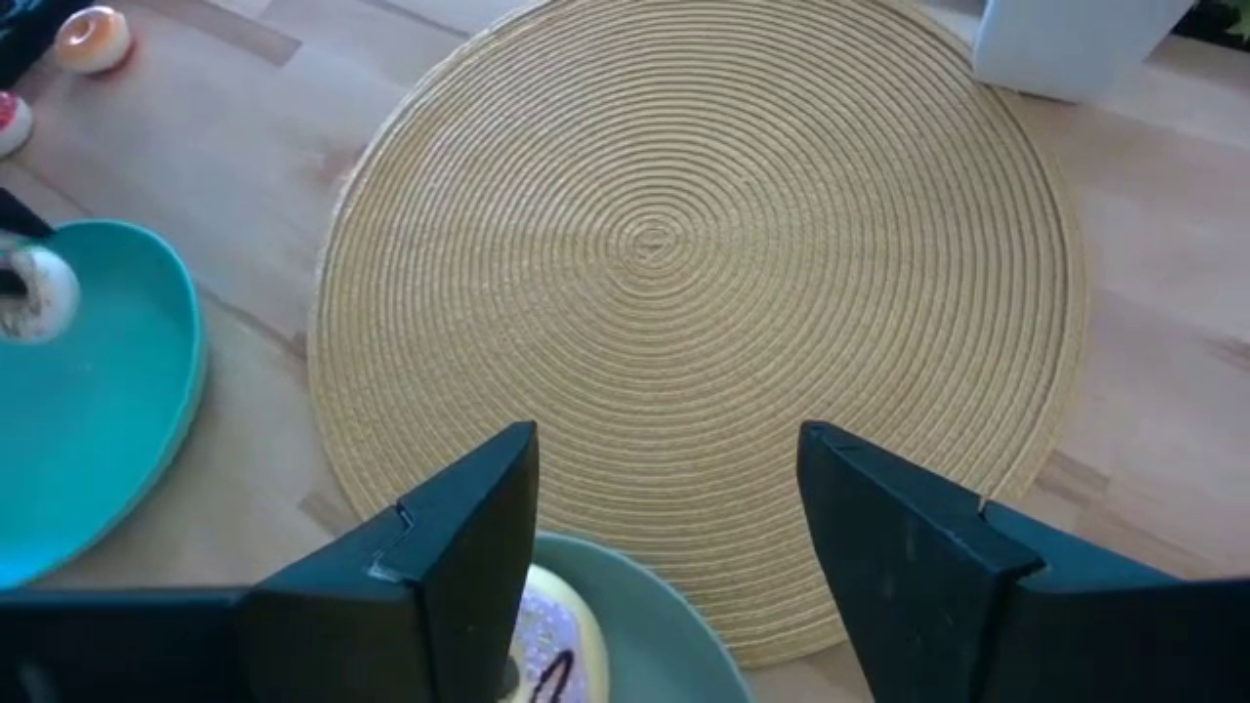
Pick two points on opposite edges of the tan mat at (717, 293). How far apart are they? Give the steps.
True size ~ 36.2 cm
Edges: (363, 154), (1057, 426)
Size in the image = sqrt((1057 - 363)**2 + (426 - 154)**2) = 745 px
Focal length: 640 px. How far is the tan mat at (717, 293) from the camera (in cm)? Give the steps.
Distance from the camera = focal length * true size / size in the image = 640 * 36.2 / 745 = 31.1 cm
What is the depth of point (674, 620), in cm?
23.6
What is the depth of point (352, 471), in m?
0.292
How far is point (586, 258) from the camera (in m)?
0.307
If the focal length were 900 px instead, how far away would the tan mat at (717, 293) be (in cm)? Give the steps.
Distance from the camera = focal length * true size / size in the image = 900 * 36.2 / 745 = 43.7 cm
